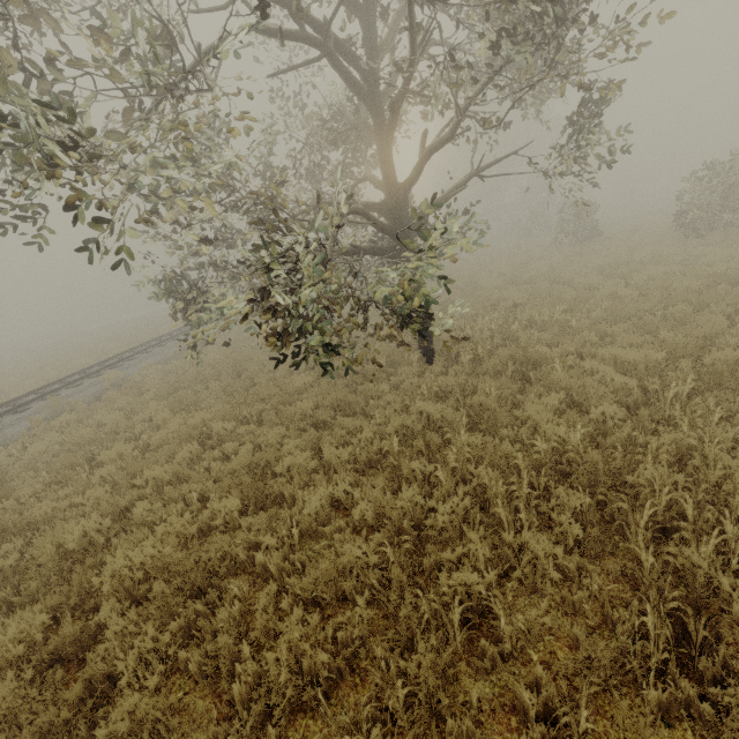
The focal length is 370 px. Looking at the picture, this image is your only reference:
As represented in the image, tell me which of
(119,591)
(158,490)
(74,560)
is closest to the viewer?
(119,591)

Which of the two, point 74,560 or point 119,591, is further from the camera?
point 74,560

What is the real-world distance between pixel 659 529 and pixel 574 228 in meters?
24.6

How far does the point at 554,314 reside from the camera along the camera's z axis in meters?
10.3

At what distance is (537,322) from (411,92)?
6625mm

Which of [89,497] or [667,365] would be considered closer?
[89,497]

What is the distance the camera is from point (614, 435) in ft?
17.6

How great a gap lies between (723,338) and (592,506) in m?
5.83

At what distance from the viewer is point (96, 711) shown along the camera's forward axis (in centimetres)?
369

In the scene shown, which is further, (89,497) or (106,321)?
(106,321)

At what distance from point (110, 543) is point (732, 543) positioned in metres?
7.93

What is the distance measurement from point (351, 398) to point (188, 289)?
543 cm

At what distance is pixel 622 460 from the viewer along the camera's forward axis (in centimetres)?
458

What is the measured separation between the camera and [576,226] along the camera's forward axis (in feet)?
77.2

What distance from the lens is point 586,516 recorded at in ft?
14.1

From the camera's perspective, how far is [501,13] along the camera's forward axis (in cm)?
545

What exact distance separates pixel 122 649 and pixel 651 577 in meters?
5.27

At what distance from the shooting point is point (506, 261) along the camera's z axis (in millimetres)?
22609

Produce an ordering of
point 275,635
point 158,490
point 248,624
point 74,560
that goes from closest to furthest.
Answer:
point 275,635
point 248,624
point 74,560
point 158,490

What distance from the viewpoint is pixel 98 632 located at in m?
4.47

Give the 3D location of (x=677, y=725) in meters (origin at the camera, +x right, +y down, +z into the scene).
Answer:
(2.25, 2.61, 2.70)

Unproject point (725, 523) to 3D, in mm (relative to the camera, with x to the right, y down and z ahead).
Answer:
(3425, 1482, 3553)
